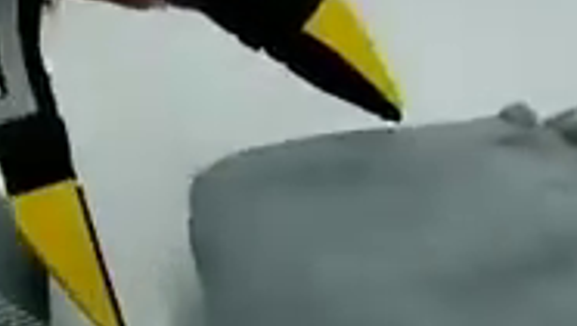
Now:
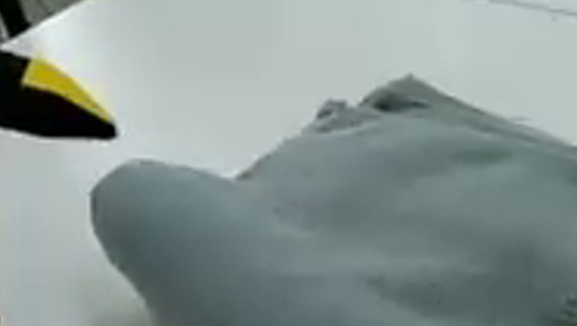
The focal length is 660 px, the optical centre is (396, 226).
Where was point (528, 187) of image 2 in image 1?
moved
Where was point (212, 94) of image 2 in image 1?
out of view
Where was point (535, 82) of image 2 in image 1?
out of view
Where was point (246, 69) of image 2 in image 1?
out of view
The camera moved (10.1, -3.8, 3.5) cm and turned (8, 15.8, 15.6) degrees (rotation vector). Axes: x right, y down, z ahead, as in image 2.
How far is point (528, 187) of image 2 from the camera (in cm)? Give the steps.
Same point in image 1: it moved, so can't triangulate
Depth by eye ~ 22.1 cm
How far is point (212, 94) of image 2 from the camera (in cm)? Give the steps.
Same point in image 1: out of view, so can't triangulate
Depth by eye ~ 41.7 cm
